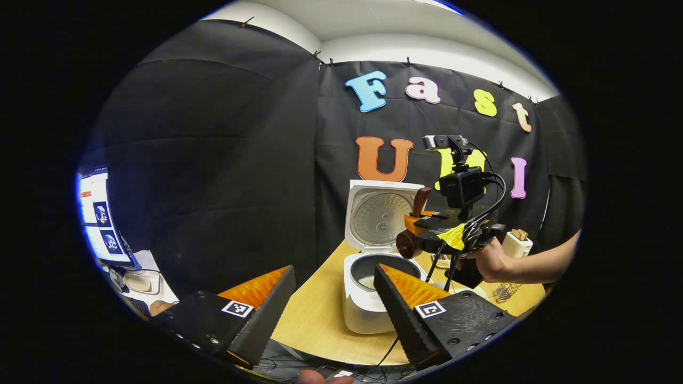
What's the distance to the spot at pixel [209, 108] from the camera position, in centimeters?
~41.0 centimeters.
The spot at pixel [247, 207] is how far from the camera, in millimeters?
~649 millimeters.
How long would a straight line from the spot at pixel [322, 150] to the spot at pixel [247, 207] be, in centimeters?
~51.7 centimeters.
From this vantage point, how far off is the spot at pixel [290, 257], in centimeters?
~84.6 centimeters.
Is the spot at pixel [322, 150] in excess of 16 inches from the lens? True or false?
True.
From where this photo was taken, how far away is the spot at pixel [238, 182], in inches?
~23.7 inches.
